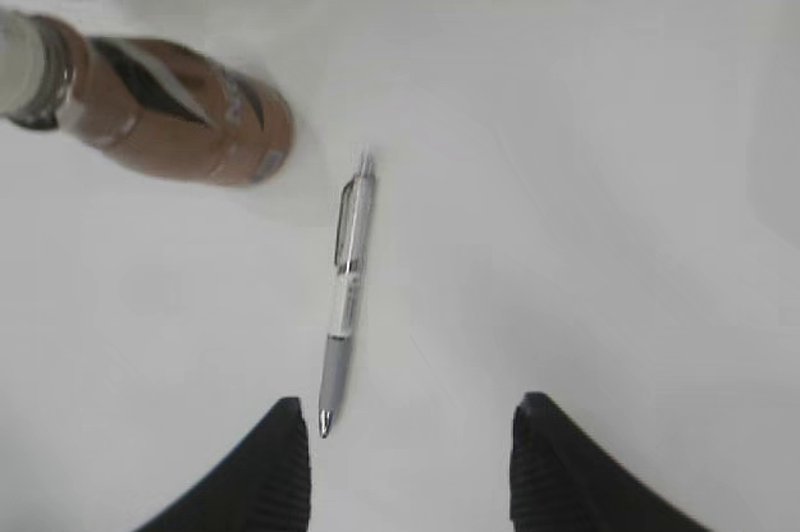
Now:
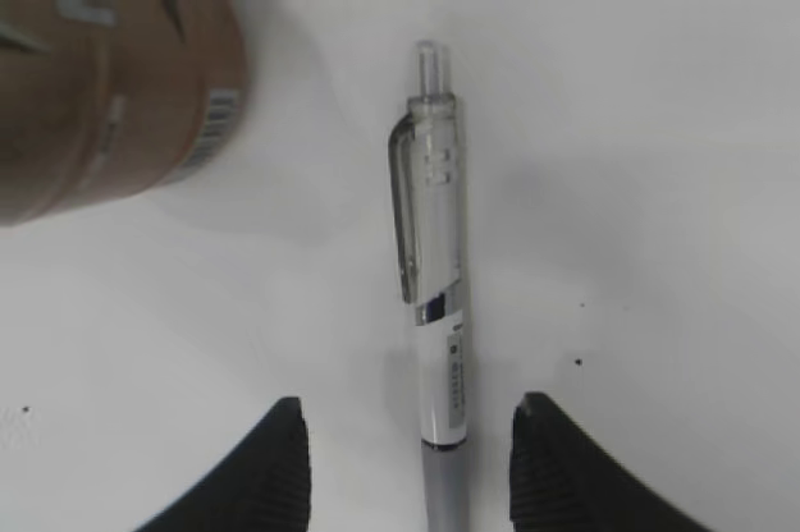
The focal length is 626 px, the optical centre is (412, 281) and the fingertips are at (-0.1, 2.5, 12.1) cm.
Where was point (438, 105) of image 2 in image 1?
[365, 179]
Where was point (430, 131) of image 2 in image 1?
[359, 188]
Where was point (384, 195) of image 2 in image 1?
[336, 215]
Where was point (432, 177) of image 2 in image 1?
[356, 208]
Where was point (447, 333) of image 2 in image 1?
[349, 281]
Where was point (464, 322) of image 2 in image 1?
[359, 281]
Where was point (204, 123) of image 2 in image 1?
[263, 163]
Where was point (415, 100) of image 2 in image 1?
[356, 175]
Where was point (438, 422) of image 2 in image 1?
[336, 324]
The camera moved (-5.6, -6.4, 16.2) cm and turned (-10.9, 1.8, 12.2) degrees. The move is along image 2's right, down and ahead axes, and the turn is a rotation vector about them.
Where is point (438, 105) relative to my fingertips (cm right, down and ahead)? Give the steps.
In image 1: (365, 179)
Lens distortion: small
With the camera's turn undone = (365, 179) rotated by (10.9, -1.8, -12.2) degrees = (308, 67)
Parallax in x = 308 - 438 = -130 px
Pixels from centre = 308 - 412 = -104 px
Depth = (focal length * move right - pixels from centre * move ahead) / parallax = (626 * (-5.6) - (-104) * 16.2) / (-130) = (-3505.6 - (-1684.8)) / (-130) = -1820.8 / (-130) = 14.0 cm
Right of the camera = (x - centre x) * depth / focal length = (438 - 412) * 14.0 / 626 = 0.6 cm
Down from the camera = (y - centre y) * depth / focal length = (105 - 281) * 14.0 / 626 = -3.9 cm
From the fingertips = (right, down, depth) - fingertips = (0.6, -3.9, 14.0) - (-0.1, 2.5, 12.1) = (0.7, -6.4, 1.9) cm
Is that point where the fingertips would close? no
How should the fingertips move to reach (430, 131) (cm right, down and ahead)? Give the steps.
In image 1: (359, 188)
Lens distortion: small
With the camera's turn undone = (359, 188) rotated by (10.9, -1.8, -12.2) degrees = (304, 78)
Parallax in x = 304 - 430 = -126 px
Pixels from centre = 304 - 412 = -108 px
Depth = (focal length * move right - pixels from centre * move ahead) / parallax = (626 * (-5.6) - (-108) * 16.2) / (-126) = (-3505.6 - (-1749.6)) / (-126) = -1756 / (-126) = 13.9 cm
Right of the camera = (x - centre x) * depth / focal length = (430 - 412) * 13.9 / 626 = 0.4 cm
Down from the camera = (y - centre y) * depth / focal length = (131 - 281) * 13.9 / 626 = -3.3 cm
From the fingertips = (right, down, depth) - fingertips = (0.4, -3.3, 13.9) - (-0.1, 2.5, 12.1) = (0.5, -5.8, 1.8) cm
Is that point where the fingertips would close? no
